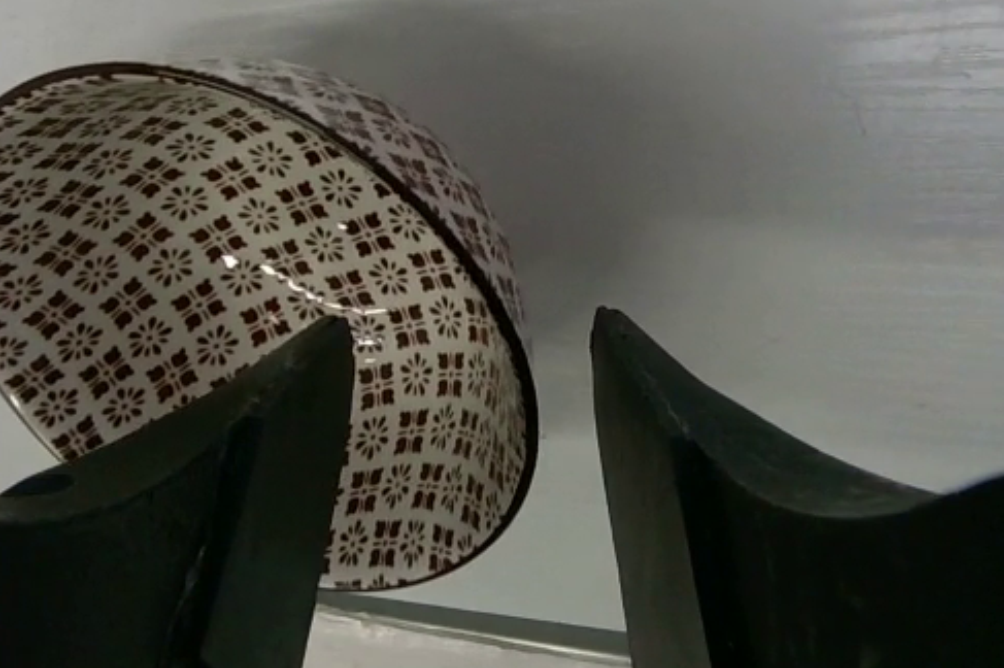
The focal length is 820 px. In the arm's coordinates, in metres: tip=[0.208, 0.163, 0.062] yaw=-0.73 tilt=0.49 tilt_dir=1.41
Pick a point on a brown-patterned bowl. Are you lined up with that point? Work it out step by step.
Brown-patterned bowl: at (151, 221)
Where the gripper would land: (530, 223)
Offset right in the image ≈ -0.082 m
Offset up in the image ≈ 0.003 m
Image right, in the arm's axes = (cos(yaw), sin(yaw)) = (cos(-0.73), sin(-0.73)) = (0.745, -0.667)
Image up, in the arm's axes = (-sin(yaw), cos(yaw)) = (0.667, 0.745)
Move = offset right · image right + offset up · image up = -0.082 · (0.745, -0.667) + 0.003 · (0.667, 0.745) = (-0.059, 0.057) m
New position = tip + move = (0.208, 0.163) + (-0.059, 0.057) = (0.149, 0.220) m
Length of the move = √((-0.059)² + 0.057²) = 0.082 m
Lined up (within 0.02 m)? 0.082 ≥ 0.02, so no
